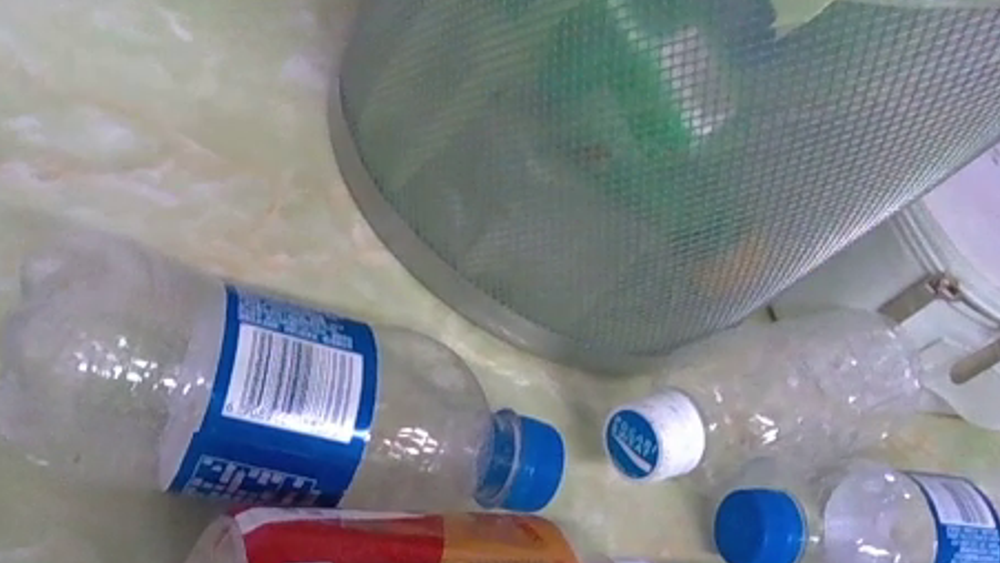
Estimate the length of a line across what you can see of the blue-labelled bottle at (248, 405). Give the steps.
Physical span ~ 15.5 cm
Opposite edges: (6, 329), (549, 501)
Span in pixels = sqrt((549 - 6)**2 + (501 - 329)**2) = 570 px
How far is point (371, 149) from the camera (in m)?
0.326
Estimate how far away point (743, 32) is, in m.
0.222
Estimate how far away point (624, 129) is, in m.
0.257
